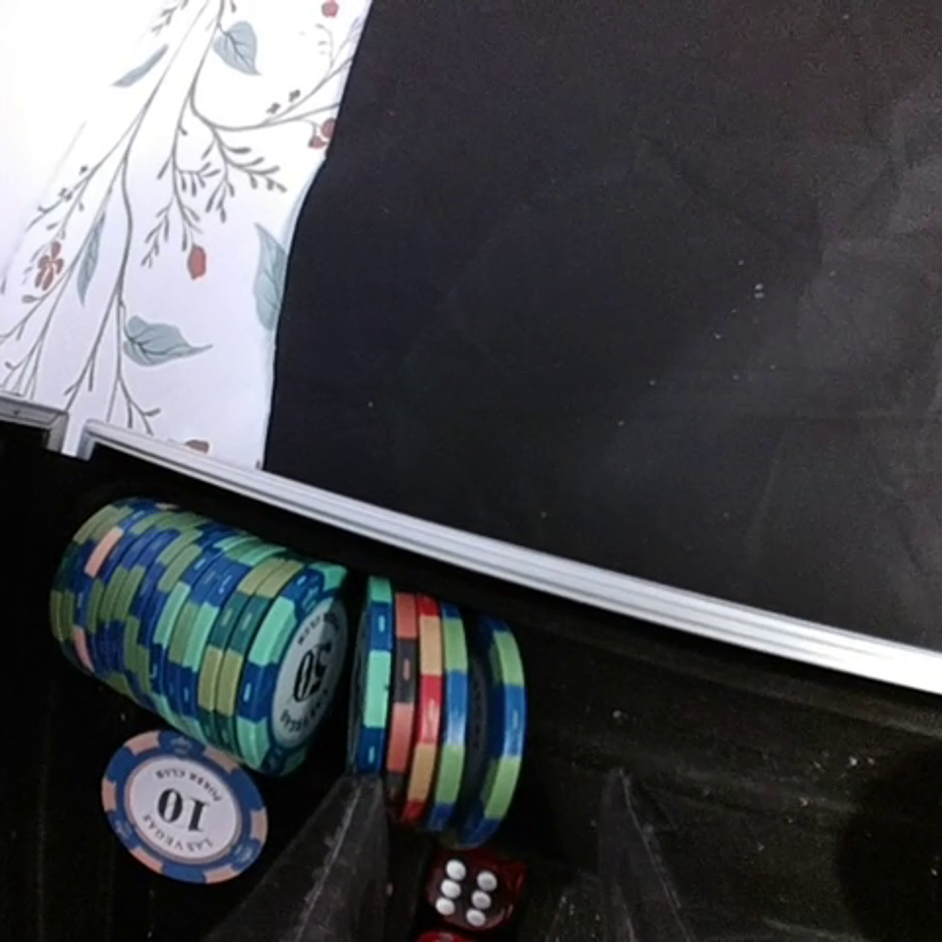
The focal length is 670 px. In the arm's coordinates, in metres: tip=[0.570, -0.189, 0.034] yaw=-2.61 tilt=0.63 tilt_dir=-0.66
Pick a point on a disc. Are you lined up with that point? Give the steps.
Disc: at (185, 809)
Going straight down, the gripper lands at: (493, 800)
Gap right in the picture ≈ -0.074 m
Gap up in the picture ≈ -0.021 m
Picture right, in the arm's axes = (cos(yaw), sin(yaw)) = (cos(-2.61), sin(-2.61)) = (-0.862, -0.507)
Picture up, in the arm's axes = (-sin(yaw), cos(yaw)) = (0.507, -0.862)
Move = gap right * picture right + gap up * picture up = -0.074 * (-0.862, -0.507) + (-0.021) * (0.507, -0.862) = (0.053, 0.056) m
Goal = tip + move = (0.570, -0.189) + (0.053, 0.056) = (0.623, -0.133) m
Distance to move = sqrt(0.053^2 + 0.056^2) = 0.077 m
Lined up (within 0.02 m)? 0.077 >= 0.02, so no
